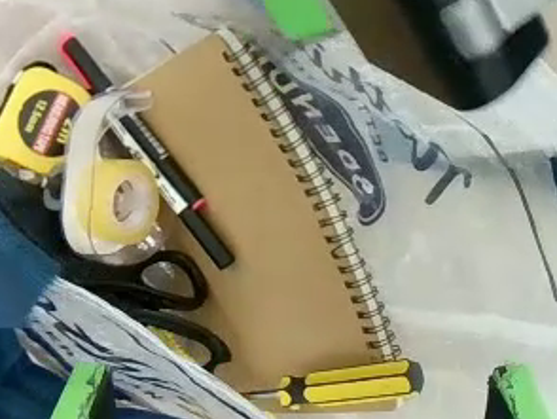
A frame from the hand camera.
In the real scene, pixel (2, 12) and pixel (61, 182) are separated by 4.3 inches, point to point.
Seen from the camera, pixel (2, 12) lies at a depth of 14.7 inches.
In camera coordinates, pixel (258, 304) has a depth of 14.8 inches.
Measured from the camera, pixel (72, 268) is 15.3 inches away.
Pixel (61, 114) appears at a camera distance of 15.2 inches.
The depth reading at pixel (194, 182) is 14.6 inches.
